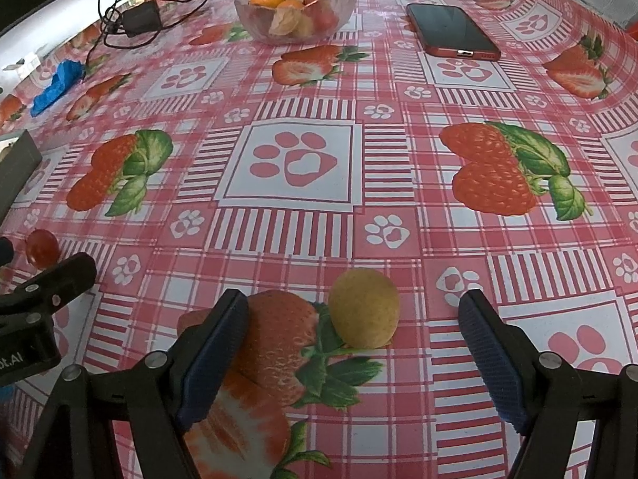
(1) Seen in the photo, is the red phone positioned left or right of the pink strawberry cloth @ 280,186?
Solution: Right
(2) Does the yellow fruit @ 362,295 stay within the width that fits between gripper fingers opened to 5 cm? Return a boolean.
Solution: True
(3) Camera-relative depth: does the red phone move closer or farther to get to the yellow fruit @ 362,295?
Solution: Closer
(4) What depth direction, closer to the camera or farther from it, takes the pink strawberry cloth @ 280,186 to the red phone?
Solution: Farther
